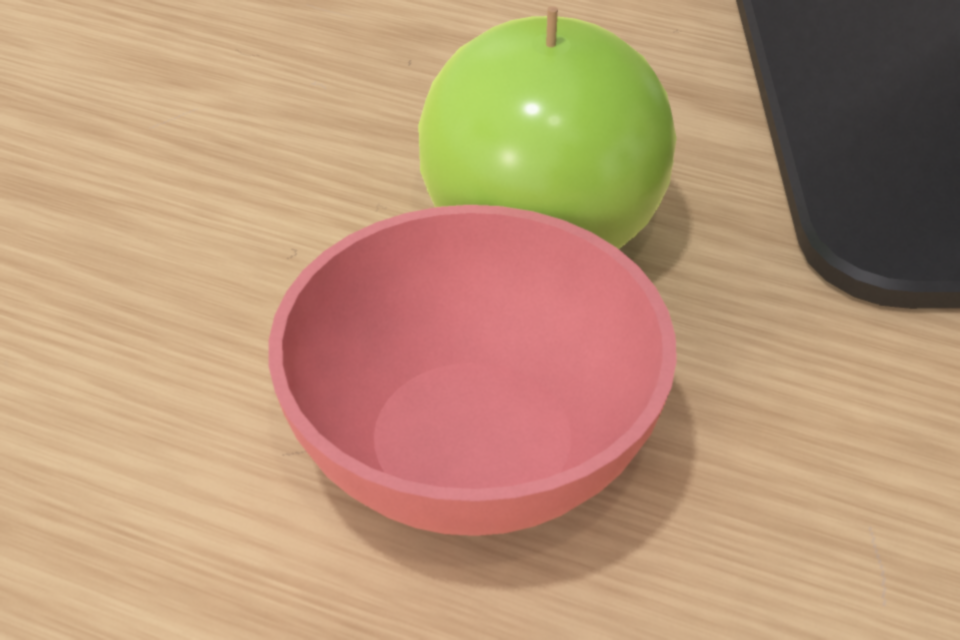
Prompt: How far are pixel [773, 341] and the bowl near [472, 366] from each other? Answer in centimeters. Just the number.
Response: 7.8

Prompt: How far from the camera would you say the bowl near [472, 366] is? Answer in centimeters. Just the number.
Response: 35.1

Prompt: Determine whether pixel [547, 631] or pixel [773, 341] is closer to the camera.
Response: pixel [547, 631]

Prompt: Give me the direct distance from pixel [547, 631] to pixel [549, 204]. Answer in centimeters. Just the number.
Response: 10.2

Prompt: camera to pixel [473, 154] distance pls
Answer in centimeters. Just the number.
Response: 34.3

